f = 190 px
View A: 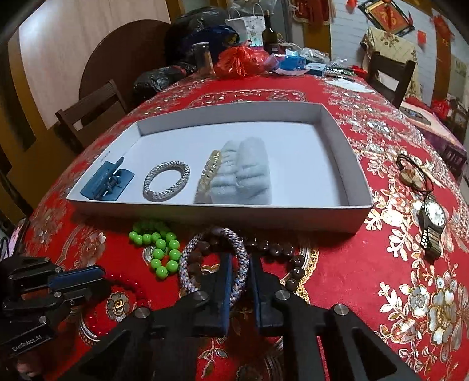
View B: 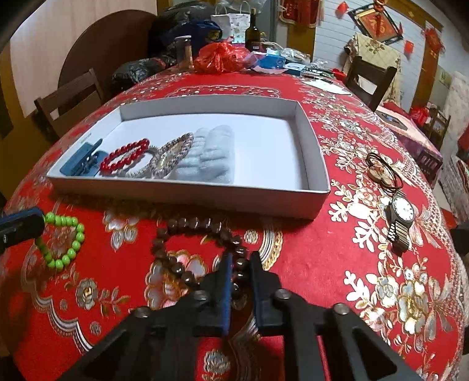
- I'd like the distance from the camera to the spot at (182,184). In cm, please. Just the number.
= 13.7
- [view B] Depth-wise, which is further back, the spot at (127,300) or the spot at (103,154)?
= spot at (103,154)
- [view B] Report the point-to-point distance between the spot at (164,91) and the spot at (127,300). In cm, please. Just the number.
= 52.6
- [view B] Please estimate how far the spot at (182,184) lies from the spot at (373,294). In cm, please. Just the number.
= 17.1
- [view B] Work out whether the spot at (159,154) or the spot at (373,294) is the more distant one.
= spot at (159,154)
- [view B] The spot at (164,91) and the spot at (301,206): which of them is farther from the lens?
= spot at (164,91)
